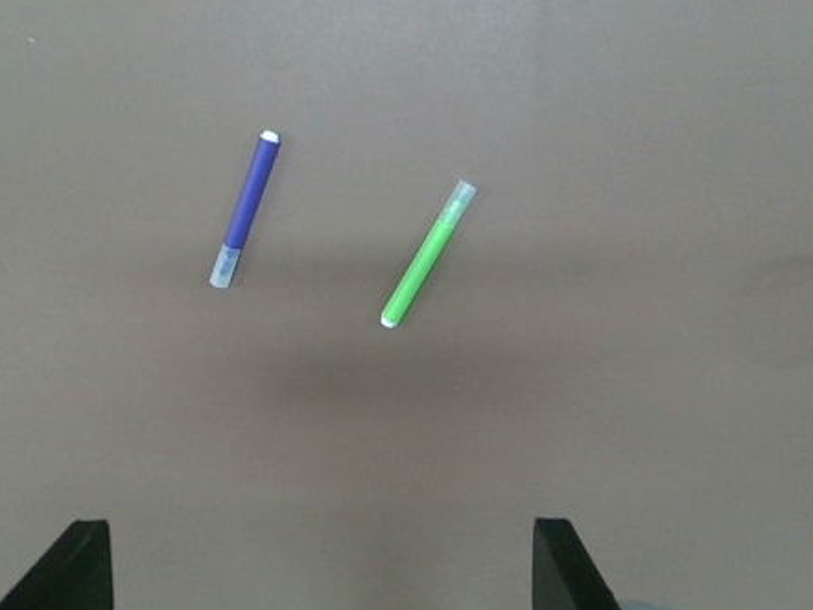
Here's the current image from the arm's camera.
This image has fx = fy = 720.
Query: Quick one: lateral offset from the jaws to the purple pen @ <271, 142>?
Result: 6.5 centimeters left.
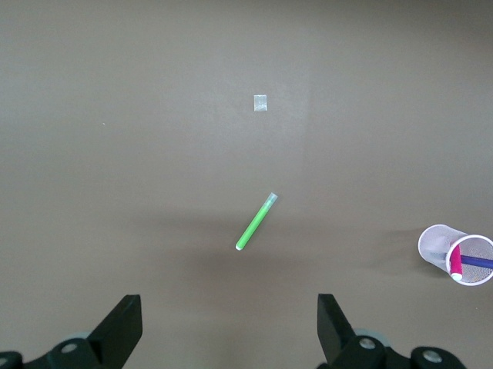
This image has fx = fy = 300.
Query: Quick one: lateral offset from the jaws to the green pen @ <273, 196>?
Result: 5.6 centimeters right.
